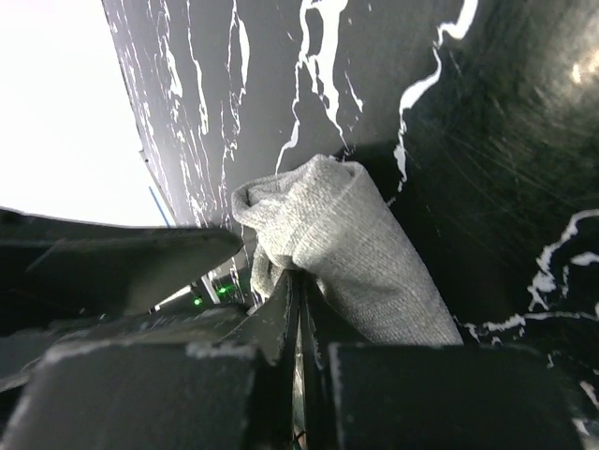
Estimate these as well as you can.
In this image, how far are the gripper's fingertips from the cloth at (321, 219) in centimetres? 4.9 cm, roughly.
